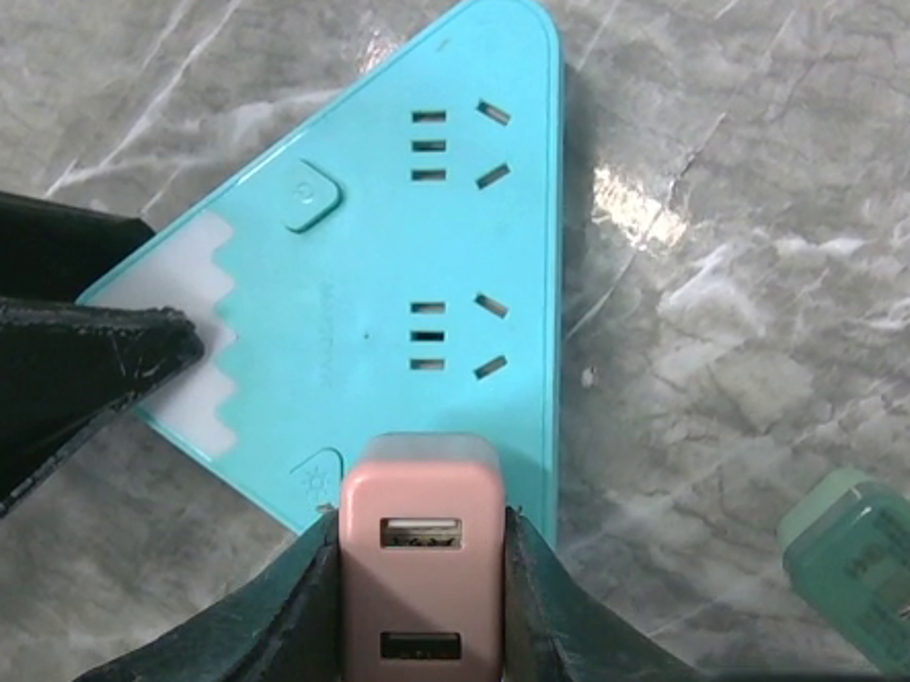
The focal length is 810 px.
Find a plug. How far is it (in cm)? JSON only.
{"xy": [422, 520], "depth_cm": 12.3}
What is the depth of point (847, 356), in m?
0.19
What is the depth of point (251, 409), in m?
0.19
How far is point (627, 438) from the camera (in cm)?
20.5
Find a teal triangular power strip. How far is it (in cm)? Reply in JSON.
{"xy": [366, 282], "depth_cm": 18.2}
